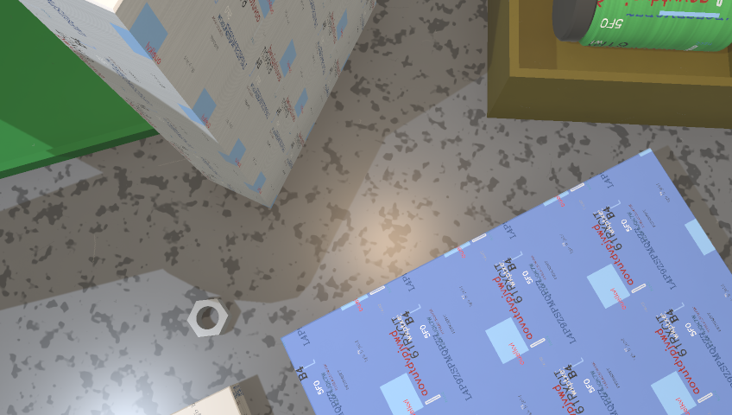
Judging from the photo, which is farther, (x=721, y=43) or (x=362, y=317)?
(x=721, y=43)

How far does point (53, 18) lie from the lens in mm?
206

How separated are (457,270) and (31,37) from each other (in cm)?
39.2

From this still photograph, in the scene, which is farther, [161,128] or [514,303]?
[514,303]

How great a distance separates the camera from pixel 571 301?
36.9cm

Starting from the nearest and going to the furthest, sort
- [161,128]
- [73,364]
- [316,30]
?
[161,128], [316,30], [73,364]

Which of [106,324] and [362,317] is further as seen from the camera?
[106,324]

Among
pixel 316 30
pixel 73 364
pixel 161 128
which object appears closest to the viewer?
pixel 161 128

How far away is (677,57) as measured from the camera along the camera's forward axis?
0.460m

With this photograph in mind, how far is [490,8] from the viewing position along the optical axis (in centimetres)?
46.1

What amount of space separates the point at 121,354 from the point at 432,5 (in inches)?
14.42

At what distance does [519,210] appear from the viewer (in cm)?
43.7

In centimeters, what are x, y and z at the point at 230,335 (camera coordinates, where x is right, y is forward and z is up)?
(-10.0, 41.9, -9.4)

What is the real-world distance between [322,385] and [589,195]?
0.216m

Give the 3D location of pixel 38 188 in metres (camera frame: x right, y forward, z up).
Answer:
(-0.255, 0.444, 0.014)

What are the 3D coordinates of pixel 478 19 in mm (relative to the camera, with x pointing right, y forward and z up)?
(93, 472, 156)

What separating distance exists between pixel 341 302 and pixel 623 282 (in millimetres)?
195

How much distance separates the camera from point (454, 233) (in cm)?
43.4

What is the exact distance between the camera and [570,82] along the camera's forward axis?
38.5cm

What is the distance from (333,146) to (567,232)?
0.186 m

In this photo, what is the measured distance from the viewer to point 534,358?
362mm

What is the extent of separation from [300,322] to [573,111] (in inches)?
10.22

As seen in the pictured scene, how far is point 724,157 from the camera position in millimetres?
445
